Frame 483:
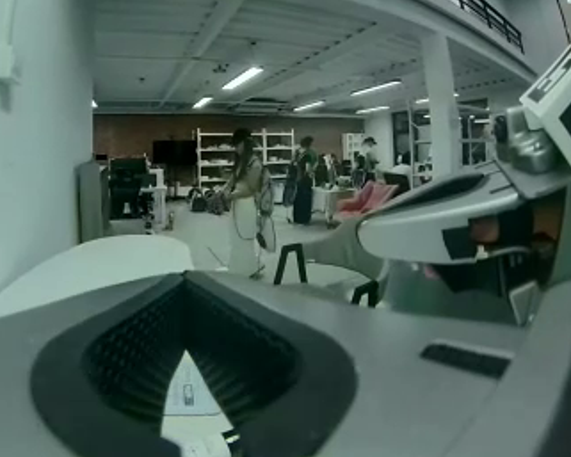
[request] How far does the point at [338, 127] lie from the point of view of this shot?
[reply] Roughly 557 centimetres.
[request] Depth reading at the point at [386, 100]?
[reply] 529 centimetres, roughly.
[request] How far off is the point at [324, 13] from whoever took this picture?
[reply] 260 centimetres or so.
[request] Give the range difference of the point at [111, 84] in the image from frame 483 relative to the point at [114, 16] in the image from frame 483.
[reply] Roughly 161 centimetres.
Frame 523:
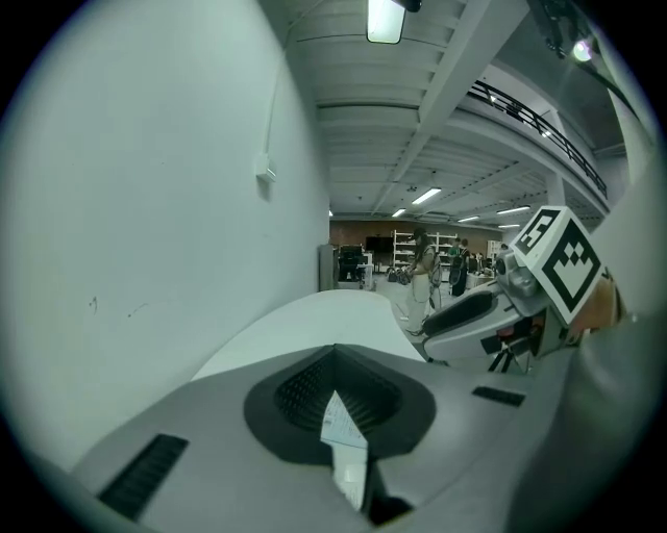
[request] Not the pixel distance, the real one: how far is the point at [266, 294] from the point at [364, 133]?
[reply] Estimated: 242 centimetres.
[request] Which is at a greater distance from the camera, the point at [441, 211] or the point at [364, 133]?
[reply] That's the point at [441, 211].
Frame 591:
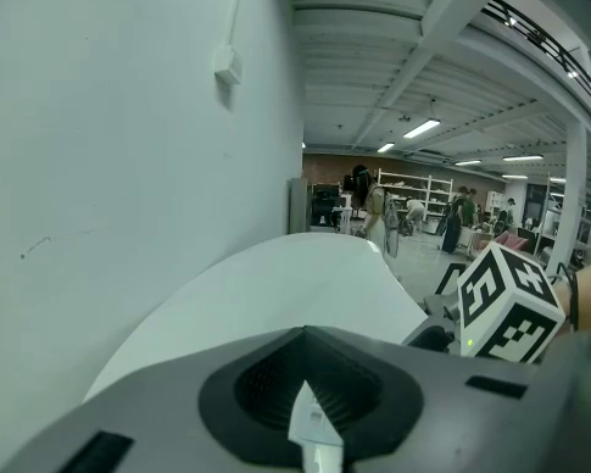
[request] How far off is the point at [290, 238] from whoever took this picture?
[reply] Close to 82 centimetres.
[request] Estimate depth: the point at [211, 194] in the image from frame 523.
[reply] 32 centimetres or so.
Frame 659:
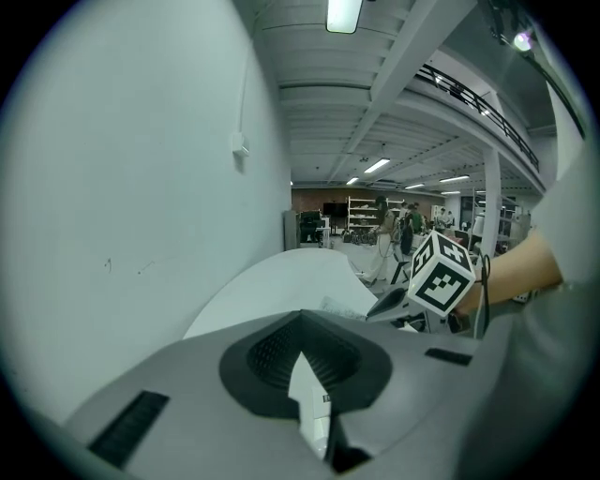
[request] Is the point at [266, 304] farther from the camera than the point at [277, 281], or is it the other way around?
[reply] It's the point at [277, 281].
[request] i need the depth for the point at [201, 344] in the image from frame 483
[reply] 11 centimetres from the camera.
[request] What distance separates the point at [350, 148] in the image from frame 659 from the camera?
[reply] Somewhere near 272 centimetres.
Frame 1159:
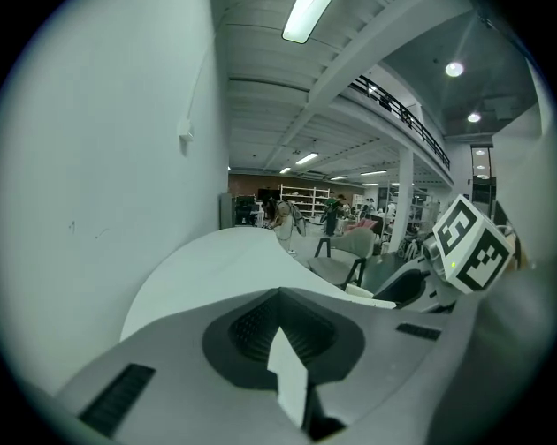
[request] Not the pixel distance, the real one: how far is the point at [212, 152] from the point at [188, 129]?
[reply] About 70 centimetres.
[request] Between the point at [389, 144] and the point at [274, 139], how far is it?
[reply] Straight line: 283 centimetres.
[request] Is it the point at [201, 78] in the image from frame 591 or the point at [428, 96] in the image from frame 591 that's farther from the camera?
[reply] the point at [428, 96] in the image from frame 591
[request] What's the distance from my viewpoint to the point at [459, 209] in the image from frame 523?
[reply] That's 405 centimetres.
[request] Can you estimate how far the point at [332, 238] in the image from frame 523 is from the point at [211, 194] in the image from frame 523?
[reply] About 468 centimetres apart.
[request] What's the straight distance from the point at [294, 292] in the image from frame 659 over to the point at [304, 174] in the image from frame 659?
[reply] I get 487 centimetres.
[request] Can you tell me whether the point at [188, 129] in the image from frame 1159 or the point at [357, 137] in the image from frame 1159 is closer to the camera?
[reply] The point at [188, 129] in the image from frame 1159 is closest.
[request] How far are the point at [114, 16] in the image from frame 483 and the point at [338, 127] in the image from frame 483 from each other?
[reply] It comes to 474 centimetres.
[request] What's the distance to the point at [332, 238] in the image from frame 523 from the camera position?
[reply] That's 494 centimetres.
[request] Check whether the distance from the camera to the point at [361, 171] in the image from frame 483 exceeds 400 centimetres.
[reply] Yes
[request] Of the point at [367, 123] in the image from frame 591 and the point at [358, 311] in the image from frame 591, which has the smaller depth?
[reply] The point at [358, 311] in the image from frame 591.
